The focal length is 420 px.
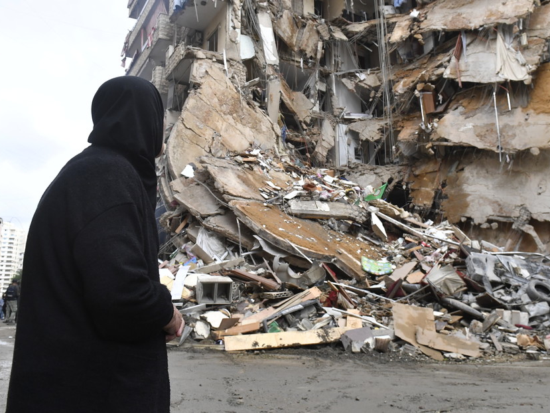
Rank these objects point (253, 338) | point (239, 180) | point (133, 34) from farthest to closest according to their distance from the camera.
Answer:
point (133, 34) > point (239, 180) > point (253, 338)

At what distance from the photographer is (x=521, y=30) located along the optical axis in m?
14.2

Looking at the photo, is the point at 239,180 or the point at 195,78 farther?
the point at 195,78

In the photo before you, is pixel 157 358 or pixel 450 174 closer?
pixel 157 358

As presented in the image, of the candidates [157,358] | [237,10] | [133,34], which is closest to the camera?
[157,358]

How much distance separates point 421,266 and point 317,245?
245cm

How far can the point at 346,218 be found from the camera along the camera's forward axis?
1133 cm

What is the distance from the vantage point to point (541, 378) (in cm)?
483

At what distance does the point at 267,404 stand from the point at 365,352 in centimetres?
307

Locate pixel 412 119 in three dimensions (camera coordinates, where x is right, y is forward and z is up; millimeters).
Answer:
(5982, 17590, 3778)

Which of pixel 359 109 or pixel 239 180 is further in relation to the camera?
pixel 359 109

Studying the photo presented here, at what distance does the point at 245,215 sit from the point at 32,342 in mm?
8675

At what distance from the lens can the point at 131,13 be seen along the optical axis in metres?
30.5

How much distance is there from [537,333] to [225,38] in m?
15.4

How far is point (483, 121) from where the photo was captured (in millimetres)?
14821

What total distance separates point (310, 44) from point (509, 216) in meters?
12.5

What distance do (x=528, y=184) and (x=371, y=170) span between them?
6.86 metres

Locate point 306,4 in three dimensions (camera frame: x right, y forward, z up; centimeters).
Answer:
(165, 2161, 1051)

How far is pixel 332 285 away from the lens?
319 inches

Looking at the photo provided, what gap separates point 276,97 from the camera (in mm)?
17663

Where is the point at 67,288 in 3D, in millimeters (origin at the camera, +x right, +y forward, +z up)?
(-593, 1237, -235)

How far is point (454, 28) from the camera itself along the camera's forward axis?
609 inches

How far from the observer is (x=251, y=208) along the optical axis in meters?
10.2
